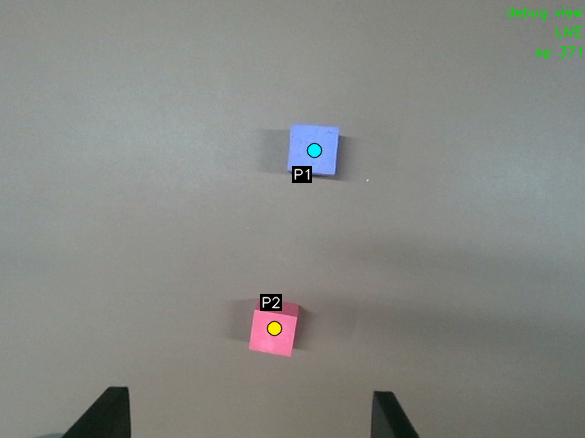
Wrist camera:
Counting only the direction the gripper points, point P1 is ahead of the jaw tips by 0.38 metres.
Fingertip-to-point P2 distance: 0.40 metres.
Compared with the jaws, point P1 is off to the right.
